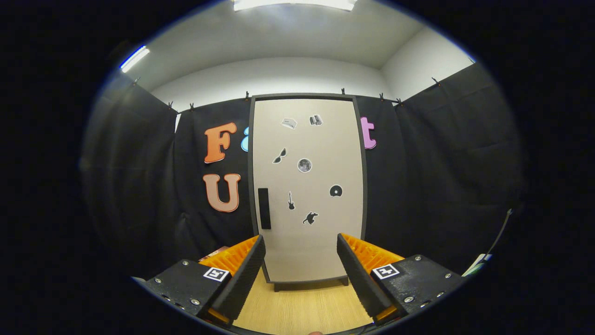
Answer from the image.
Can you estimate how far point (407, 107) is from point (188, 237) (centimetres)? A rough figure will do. Approximately 214 centimetres.
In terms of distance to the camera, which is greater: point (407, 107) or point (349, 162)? Point (407, 107) is the farther one.
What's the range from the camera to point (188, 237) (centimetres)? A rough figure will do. It's 83 centimetres away.
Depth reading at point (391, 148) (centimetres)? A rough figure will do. About 98 centimetres from the camera.
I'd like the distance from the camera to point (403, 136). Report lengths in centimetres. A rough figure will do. Depth: 102 centimetres.
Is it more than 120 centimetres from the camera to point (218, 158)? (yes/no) No
